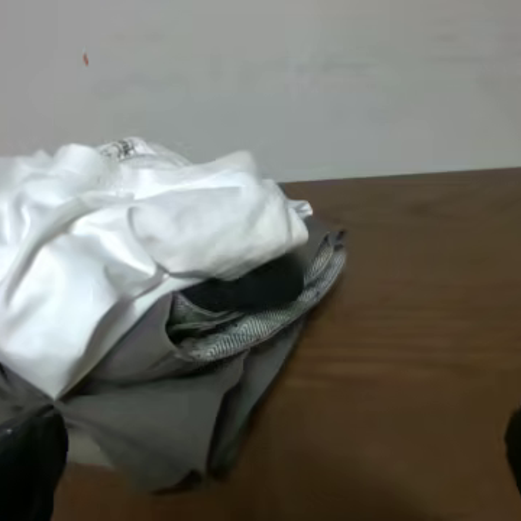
left/right shift for the white cloth near 84,230: Left by 10.4 cm
the white cloth near 84,230 depth from viewpoint: 24.0 cm
